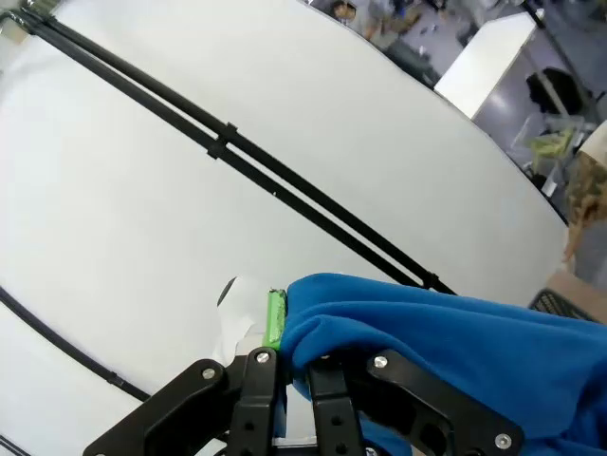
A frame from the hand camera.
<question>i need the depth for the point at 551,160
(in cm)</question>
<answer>Estimated at 168 centimetres.</answer>
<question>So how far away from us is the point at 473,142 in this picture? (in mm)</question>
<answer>I'd estimate 1147 millimetres.</answer>
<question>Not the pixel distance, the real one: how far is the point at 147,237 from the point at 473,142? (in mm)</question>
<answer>Straight line: 1145 millimetres.</answer>
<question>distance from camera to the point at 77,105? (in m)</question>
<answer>The point at 77,105 sits about 0.70 metres away.</answer>
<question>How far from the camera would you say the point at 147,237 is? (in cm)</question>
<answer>It's 87 centimetres away.</answer>
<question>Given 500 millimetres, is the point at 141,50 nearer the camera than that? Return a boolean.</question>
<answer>False</answer>
